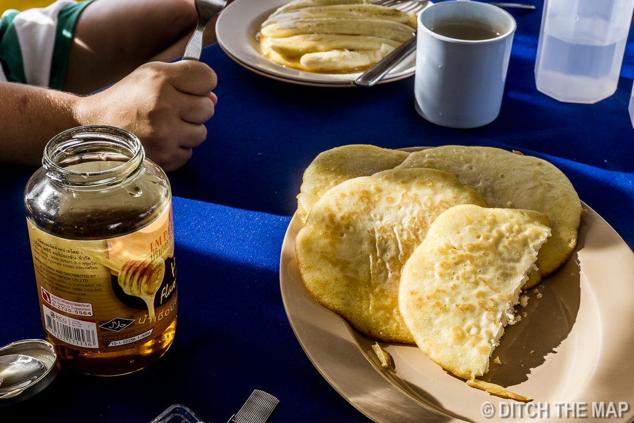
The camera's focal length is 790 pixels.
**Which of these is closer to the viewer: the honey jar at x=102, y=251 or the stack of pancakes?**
The honey jar is closer.

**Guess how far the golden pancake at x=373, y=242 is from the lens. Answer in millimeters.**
Looks like 536 millimetres.

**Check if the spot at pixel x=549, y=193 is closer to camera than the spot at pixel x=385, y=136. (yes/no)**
yes

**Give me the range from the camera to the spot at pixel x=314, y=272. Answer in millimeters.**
The depth is 524 millimetres.

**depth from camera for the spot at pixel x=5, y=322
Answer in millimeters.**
That's 536 millimetres.

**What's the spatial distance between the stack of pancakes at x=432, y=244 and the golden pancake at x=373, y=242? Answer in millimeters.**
roughly 40 millimetres

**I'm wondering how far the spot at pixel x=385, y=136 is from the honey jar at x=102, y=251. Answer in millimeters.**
The distance is about 362 millimetres.

